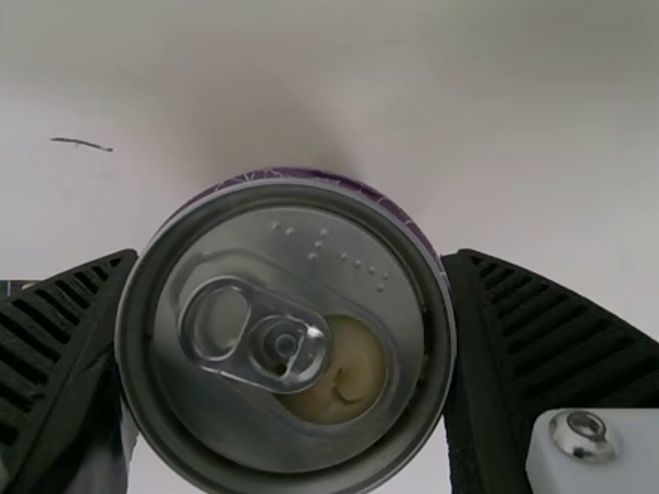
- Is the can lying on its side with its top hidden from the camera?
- No, its top faces the camera.
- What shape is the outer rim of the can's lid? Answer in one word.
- Round
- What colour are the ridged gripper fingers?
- The ridged gripper fingers are black.
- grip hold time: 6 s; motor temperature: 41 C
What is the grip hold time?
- The grip hold time is 6 s.
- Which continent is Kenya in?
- Kenya is in Africa.
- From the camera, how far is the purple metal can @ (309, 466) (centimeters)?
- approx. 10.5 cm
